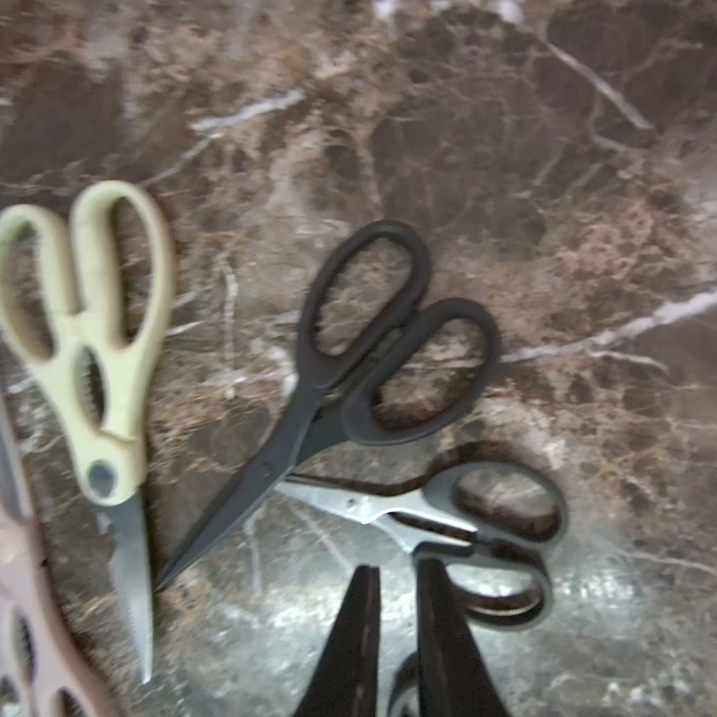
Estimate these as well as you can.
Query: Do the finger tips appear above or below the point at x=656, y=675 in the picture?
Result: Above
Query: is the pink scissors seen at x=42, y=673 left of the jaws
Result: Yes
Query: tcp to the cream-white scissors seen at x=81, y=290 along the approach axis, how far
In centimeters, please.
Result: 9.5 cm
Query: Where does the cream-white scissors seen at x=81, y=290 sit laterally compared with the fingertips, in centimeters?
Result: 12.7 cm left
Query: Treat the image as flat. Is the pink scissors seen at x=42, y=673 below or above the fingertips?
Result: Below
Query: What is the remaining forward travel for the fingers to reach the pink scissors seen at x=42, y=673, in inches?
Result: 1.6 in
